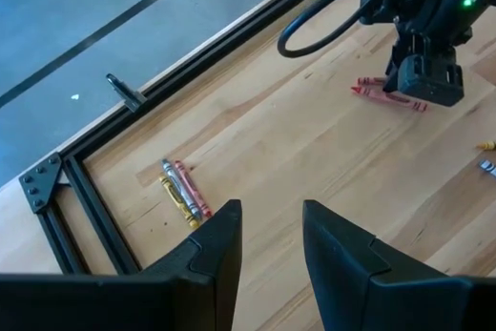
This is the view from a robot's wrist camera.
1. If someone looks at this photo as it is, which side, right or left, should they search for the blue crayon located at column 485, row 164? Answer in JSON.
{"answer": "right"}
2. To get the yellow crayon located at column 165, row 182 sliding toward the blue crayon located at column 485, row 164, which side of it do I hit, left or right, camera view? Answer in JSON.
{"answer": "left"}
3. Of left or right, which half of the picture lacks the yellow crayon located at column 165, row 182? Answer in JSON.
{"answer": "right"}
